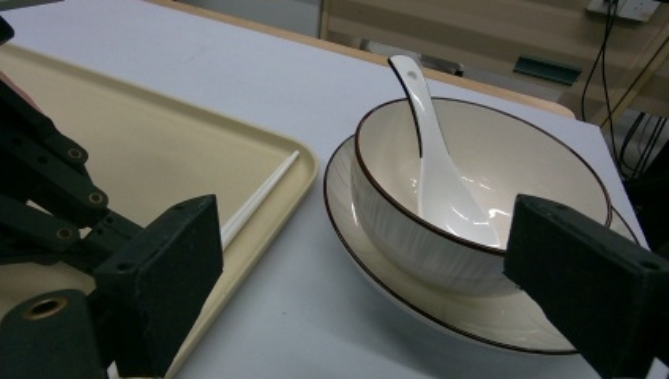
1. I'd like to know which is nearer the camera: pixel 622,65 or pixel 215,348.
pixel 215,348
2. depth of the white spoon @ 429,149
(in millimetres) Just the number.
187
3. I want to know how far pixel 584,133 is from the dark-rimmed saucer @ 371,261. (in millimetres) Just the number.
316
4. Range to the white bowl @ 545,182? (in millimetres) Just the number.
177
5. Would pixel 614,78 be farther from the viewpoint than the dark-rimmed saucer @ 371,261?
Yes.
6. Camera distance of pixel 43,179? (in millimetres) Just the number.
136
